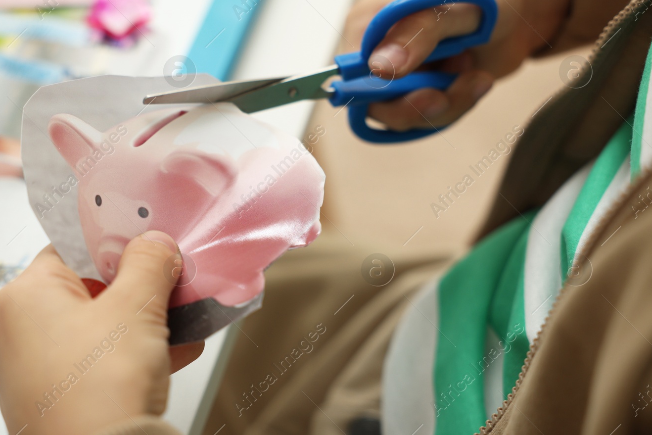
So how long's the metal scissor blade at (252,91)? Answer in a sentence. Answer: The longest visible dimension of the metal scissor blade at (252,91) is 7.0 centimetres.
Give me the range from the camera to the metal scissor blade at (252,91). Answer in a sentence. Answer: From where the picture was taken, the metal scissor blade at (252,91) is about 26.1 centimetres away.
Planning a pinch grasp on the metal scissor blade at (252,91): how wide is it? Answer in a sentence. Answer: For the metal scissor blade at (252,91), the width is 1.1 centimetres.
